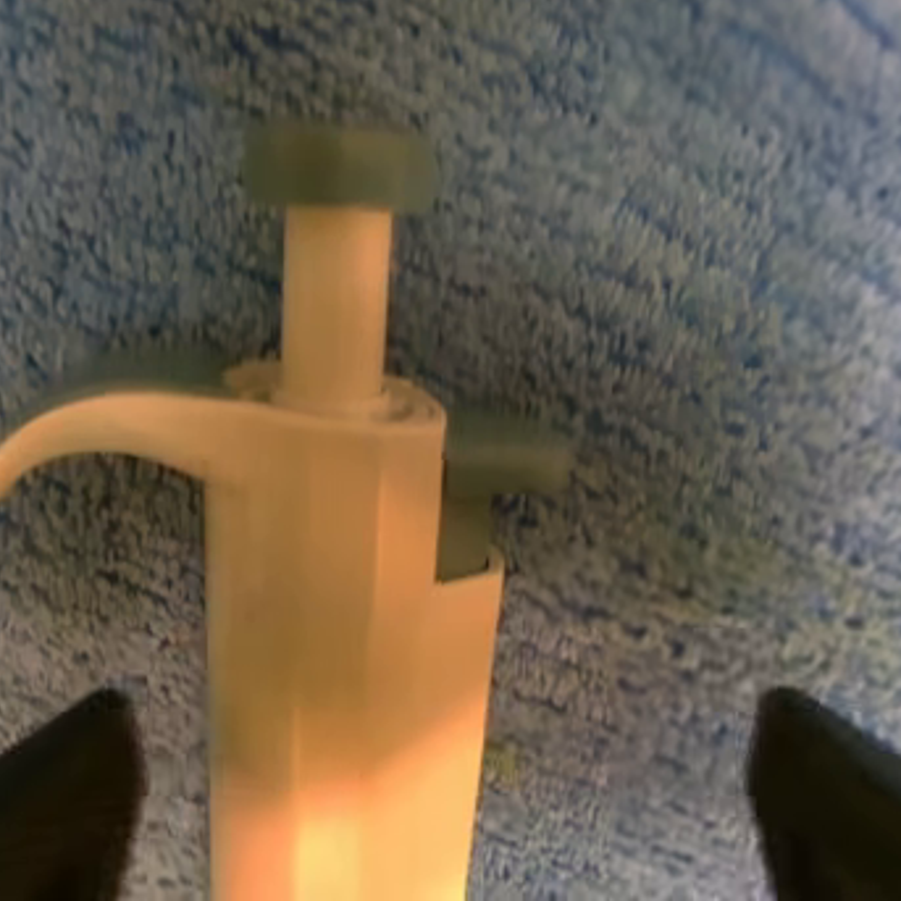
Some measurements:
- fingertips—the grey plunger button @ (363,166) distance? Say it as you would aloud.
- Six centimetres.
